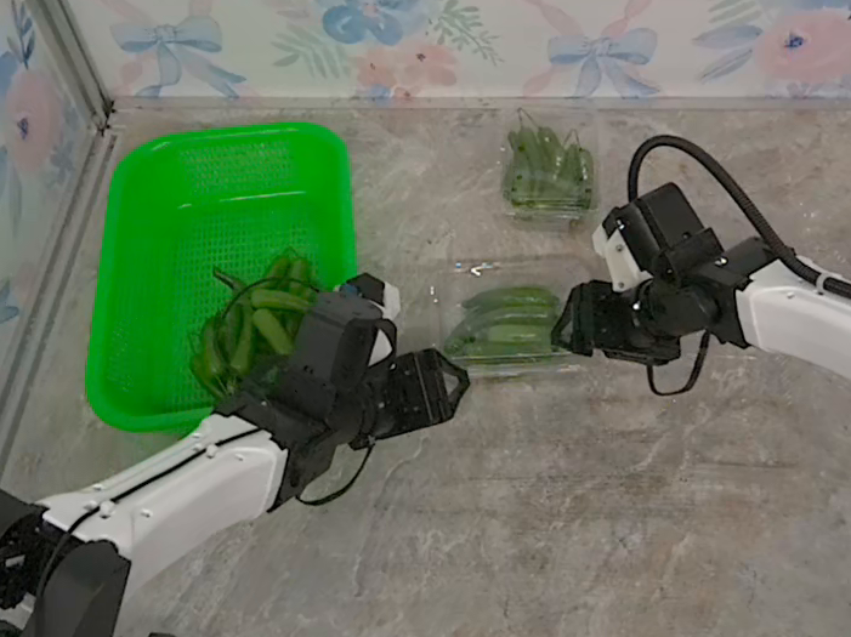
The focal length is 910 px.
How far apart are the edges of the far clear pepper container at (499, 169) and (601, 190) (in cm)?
12.8
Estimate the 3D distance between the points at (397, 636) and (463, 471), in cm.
16.4
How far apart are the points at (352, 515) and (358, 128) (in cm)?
52.4
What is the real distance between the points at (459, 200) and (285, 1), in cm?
33.2
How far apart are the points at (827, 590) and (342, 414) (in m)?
0.50
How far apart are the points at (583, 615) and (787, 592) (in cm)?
19.3
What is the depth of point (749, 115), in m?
1.23
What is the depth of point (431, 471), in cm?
91.3
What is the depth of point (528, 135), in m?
1.14
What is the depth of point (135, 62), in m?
1.21
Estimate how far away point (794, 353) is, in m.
0.64
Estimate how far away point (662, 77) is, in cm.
123.8
